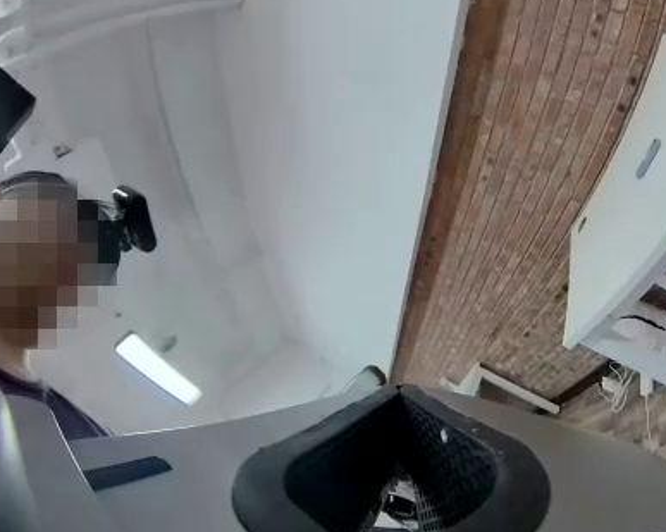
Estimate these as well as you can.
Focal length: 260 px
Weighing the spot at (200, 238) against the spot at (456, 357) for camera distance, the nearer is the spot at (456, 357).
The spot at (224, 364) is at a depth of 10.2 ft.
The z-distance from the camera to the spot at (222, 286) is 8.4 ft.
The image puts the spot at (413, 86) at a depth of 2.7 ft.
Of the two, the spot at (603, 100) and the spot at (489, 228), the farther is the spot at (489, 228).
